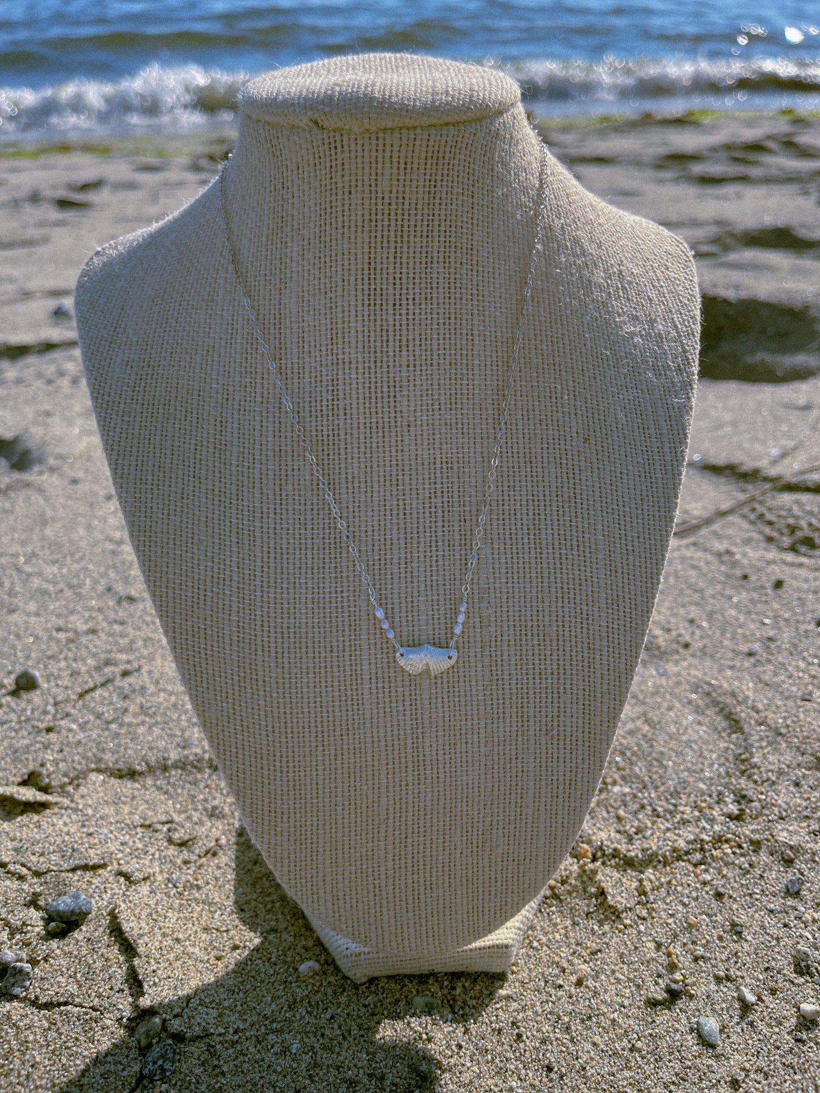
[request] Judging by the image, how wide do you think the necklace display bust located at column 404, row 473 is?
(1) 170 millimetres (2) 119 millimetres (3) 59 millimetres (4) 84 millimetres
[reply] 1
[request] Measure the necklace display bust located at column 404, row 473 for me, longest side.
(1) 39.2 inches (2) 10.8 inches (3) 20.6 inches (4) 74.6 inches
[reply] 2
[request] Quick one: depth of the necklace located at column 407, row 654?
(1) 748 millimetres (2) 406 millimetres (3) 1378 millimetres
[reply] 2
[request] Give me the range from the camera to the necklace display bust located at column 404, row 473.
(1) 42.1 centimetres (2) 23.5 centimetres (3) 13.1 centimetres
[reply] 1
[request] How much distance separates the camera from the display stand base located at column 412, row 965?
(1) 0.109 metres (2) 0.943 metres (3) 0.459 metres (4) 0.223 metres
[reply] 3
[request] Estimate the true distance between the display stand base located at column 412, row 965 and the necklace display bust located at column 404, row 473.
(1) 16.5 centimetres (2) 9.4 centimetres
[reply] 1
